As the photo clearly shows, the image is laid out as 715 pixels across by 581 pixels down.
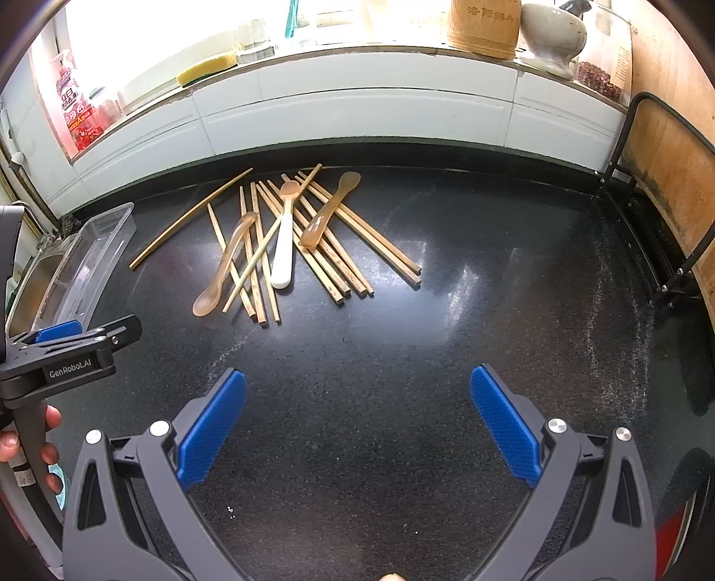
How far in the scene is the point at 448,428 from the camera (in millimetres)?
171

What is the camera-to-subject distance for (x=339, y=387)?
19.4cm

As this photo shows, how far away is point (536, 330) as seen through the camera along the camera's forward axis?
20.5 cm

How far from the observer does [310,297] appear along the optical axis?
0.240m

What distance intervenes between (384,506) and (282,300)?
0.619 feet

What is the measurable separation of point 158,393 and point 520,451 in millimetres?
271

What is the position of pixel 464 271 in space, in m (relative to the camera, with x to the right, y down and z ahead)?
(0.100, -0.022, 0.246)

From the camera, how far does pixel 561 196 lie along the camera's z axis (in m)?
0.316

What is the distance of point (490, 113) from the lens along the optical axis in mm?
282

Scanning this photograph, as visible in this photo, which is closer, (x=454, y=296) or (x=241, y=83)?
(x=454, y=296)

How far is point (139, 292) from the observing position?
0.261 metres

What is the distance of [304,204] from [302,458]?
10.38 inches

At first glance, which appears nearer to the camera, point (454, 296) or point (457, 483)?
point (457, 483)

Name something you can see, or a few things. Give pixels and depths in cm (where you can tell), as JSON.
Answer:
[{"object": "bamboo holder", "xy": [484, 24]}, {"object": "black metal rack", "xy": [657, 214]}, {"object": "smaller amber spoon", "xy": [328, 214], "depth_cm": 28.7}, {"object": "white-handled spoon", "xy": [283, 250], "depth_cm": 26.1}, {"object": "translucent amber spoon", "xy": [221, 272], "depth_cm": 25.9}, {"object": "clear plastic container", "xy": [85, 264]}]

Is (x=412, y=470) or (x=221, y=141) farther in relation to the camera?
(x=221, y=141)

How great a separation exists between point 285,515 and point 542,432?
17.6cm

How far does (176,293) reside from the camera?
25.5 centimetres

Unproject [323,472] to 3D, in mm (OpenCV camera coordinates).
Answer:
(-25, 123, 161)
